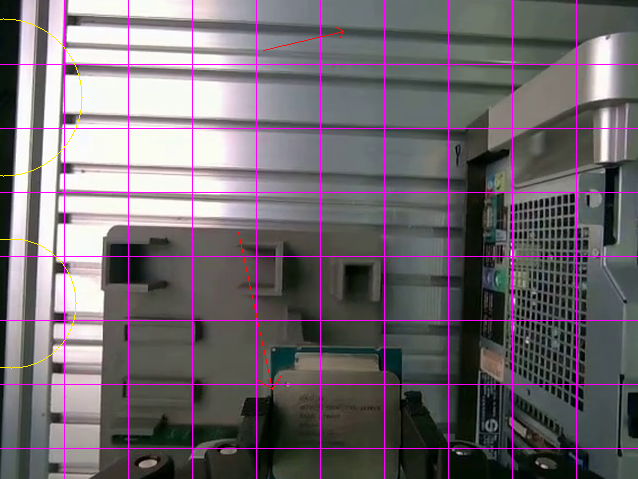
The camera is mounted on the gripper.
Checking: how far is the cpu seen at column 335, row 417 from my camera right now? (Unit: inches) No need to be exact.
6 in.
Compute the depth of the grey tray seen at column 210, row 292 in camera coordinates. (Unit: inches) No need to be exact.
14 in.
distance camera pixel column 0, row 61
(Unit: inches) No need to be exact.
45 in.
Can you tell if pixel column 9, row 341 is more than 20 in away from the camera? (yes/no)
No.
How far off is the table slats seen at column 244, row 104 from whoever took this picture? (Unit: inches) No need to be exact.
14 in.
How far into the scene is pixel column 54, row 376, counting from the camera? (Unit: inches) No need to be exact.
14 in.
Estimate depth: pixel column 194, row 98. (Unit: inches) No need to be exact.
14 in.
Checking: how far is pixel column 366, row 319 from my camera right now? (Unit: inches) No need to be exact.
14 in.
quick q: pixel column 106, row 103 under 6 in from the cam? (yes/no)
No.
